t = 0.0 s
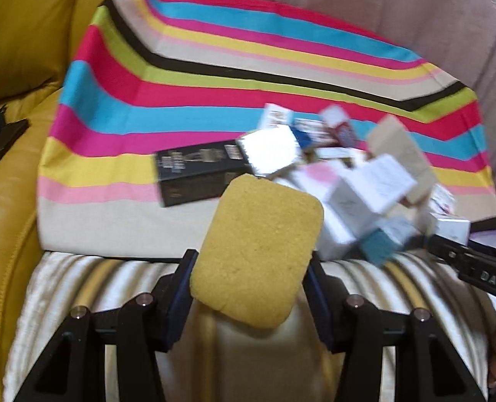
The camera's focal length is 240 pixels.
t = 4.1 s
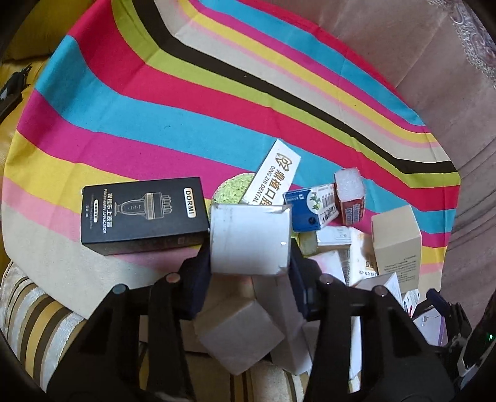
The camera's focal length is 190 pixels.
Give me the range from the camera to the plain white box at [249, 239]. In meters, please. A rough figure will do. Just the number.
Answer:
0.10
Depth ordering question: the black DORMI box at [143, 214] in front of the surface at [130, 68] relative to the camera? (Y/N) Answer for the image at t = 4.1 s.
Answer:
Y
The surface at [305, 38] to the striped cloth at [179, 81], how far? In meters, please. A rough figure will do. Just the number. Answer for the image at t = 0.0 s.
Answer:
0.39
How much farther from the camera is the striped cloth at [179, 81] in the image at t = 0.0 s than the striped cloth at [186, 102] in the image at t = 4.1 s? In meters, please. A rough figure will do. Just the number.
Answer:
0.14
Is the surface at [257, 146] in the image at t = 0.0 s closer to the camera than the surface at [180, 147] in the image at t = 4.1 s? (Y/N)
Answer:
N
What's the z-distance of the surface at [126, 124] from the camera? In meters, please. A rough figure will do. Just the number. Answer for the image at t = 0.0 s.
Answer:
0.28
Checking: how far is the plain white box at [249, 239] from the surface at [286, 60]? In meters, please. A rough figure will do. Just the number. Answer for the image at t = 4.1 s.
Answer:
0.42
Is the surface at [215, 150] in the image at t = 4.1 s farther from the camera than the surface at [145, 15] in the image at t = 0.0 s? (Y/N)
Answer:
N
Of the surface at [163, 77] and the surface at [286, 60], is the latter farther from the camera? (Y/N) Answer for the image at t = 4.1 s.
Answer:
Y
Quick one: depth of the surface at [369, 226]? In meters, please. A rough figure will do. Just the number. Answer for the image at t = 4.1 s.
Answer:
0.23
